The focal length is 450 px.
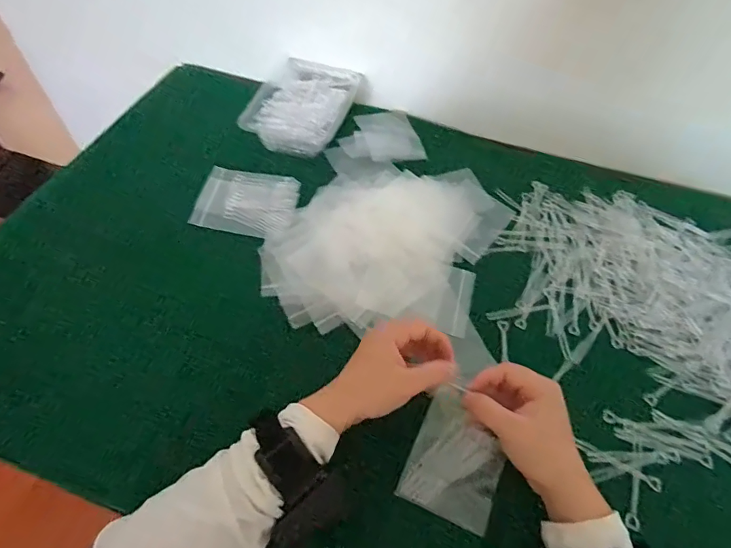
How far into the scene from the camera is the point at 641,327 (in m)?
0.486

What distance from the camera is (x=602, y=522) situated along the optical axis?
0.330m

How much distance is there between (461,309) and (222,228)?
0.985ft

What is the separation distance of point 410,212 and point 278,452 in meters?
0.319

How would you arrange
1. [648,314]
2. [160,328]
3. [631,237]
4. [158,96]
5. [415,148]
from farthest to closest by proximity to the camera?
1. [158,96]
2. [415,148]
3. [631,237]
4. [648,314]
5. [160,328]

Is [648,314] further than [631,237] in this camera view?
No

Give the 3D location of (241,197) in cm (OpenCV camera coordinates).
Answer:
(-16.1, -10.0, 58.0)

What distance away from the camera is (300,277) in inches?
19.70

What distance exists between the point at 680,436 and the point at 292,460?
0.358 metres

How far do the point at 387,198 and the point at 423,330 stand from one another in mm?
213

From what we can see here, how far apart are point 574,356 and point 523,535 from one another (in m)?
0.186

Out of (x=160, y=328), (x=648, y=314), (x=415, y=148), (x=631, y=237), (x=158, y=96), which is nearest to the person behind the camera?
(x=160, y=328)

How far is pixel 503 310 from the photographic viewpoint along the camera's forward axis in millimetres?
503

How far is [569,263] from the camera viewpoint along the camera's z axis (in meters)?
0.537

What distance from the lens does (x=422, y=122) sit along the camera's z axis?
2.227ft

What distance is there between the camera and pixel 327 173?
0.608 metres

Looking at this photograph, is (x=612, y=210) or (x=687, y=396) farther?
(x=612, y=210)

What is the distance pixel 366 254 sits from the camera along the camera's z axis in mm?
514

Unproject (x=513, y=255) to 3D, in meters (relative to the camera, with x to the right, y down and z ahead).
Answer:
(0.181, -0.023, 0.550)

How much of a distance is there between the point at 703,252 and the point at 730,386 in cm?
16.9

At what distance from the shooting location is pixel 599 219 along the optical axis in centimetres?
57.6

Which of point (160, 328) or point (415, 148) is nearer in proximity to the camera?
point (160, 328)

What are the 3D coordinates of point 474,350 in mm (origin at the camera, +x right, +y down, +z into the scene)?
(114, 80, 472)
